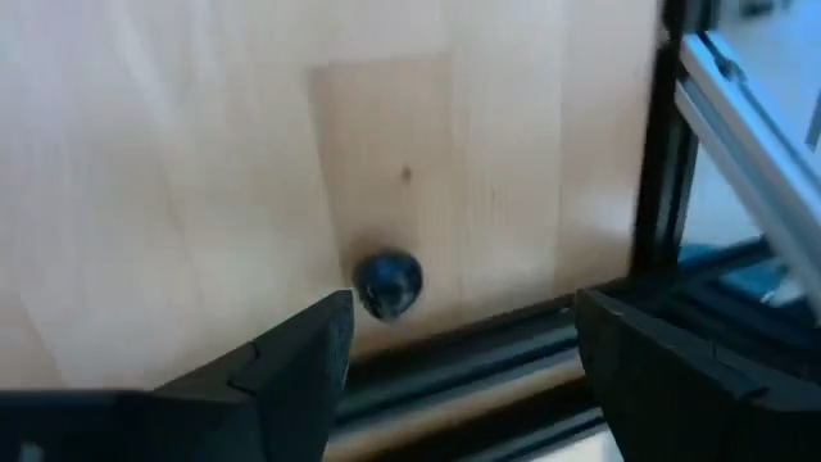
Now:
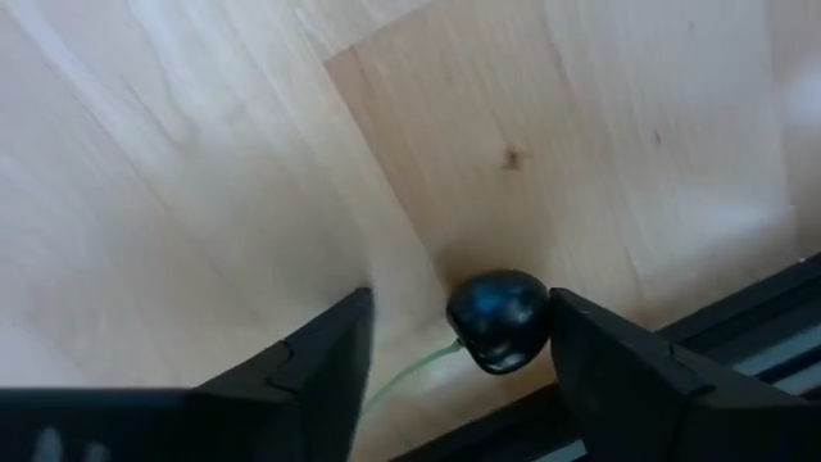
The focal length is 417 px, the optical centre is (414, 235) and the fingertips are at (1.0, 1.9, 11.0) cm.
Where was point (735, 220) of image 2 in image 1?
[522, 262]
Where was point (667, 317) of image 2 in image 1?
[473, 316]
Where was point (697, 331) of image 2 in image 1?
[488, 326]
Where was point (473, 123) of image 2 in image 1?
[389, 145]
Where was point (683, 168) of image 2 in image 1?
[502, 219]
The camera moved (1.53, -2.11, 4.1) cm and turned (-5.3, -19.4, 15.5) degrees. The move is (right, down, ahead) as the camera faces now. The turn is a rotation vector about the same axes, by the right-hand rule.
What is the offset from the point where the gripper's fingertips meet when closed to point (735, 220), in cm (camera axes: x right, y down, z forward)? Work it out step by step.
Match in image 1: (522, 262)
Lens distortion: small
Corrected for the turn = (522, 262) rotated by (5.3, 19.4, -15.5) degrees = (691, 169)
Shift in y = 169 − 220 = -51 px
Pixels from centre = 169 − 235 = -66 px
Depth = (focal length × move down − pixels from centre × move ahead) ÷ shift = (417 × (-2.11) − (-66) × 4.1) ÷ (-51) = (-879.87 − (-270.6)) ÷ (-51) = -609.27 ÷ (-51) = 11.9 cm
Right of the camera = (x − centre x) × depth ÷ focal length = (735 − 414) × 11.9 ÷ 417 = 9.2 cm
Down from the camera = (y − centre y) × depth ÷ focal length = (220 − 235) × 11.9 ÷ 417 = -0.4 cm
From the fingertips = (right, down, depth) − fingertips = (9.2, -0.4, 11.9) − (1.0, 1.9, 11.0) = (8.2, -2.3, 0.9) cm
Would the fingertips close on that exact spot? no
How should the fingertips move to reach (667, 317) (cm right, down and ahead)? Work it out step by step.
Match in image 1: (473, 316)
Lens distortion: small
Corrected for the turn = (473, 316) rotated by (5.3, 19.4, -15.5) degrees = (645, 243)
Shift in y = 243 − 317 = -74 px
Pixels from centre = 243 − 235 = 8 px
Depth = (focal length × move down − pixels from centre × move ahead) ÷ shift = (417 × (-2.11) − 8 × 4.1) ÷ (-74) = (-879.87 − 32.8) ÷ (-74) = -912.67 ÷ (-74) = 12.3 cm
Right of the camera ≈ 7.6 cm
Down from the camera ≈ 2.5 cm
From the fingertips = (right, down, depth) − fingertips = (7.6, 2.5, 12.3) − (1.0, 1.9, 11.0) = (6.6, 0.6, 1.3) cm
Would the fingertips close on that exact spot? no
